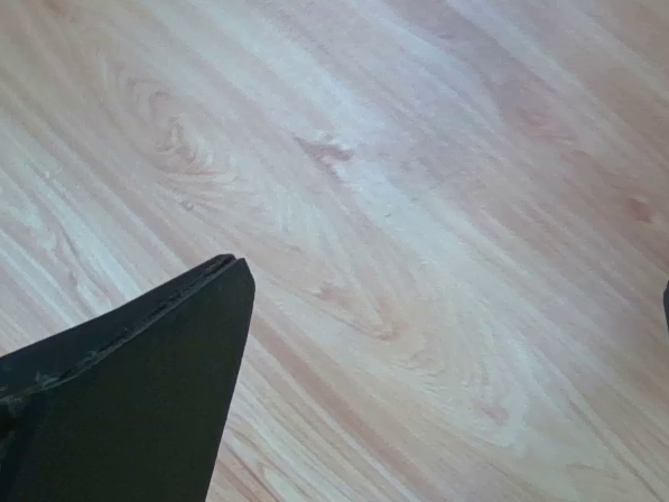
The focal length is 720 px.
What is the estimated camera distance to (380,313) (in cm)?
26.9

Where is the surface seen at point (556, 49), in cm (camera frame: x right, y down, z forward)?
(6.9, -6.2, 21.2)

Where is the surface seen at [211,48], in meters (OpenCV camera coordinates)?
(-0.045, -0.076, 0.276)

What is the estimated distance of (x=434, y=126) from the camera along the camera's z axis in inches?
9.43

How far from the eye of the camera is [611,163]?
0.213 metres

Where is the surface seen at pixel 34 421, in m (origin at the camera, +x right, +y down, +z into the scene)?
(-0.032, 0.018, 0.086)

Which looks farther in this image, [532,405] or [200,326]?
[532,405]

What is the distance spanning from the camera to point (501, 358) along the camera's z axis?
24.9 centimetres

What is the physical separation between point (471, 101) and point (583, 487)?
0.456 feet

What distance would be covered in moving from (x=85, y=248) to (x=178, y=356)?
22.8 cm

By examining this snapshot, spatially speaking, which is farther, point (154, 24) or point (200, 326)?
point (154, 24)

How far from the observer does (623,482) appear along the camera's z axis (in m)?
0.239

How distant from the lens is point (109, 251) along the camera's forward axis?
0.329m

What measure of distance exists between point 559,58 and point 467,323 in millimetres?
96

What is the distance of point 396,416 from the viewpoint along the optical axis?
0.277m

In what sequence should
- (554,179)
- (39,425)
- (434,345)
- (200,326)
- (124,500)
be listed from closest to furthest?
(39,425) < (124,500) < (200,326) < (554,179) < (434,345)

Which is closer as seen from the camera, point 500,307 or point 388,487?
point 500,307

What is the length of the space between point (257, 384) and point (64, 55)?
0.513ft

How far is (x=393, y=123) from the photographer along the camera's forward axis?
0.247 metres

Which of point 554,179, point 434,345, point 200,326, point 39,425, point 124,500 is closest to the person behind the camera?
point 39,425

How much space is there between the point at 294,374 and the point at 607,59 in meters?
0.170

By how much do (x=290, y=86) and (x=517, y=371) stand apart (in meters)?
0.129

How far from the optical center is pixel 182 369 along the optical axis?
12.4 cm
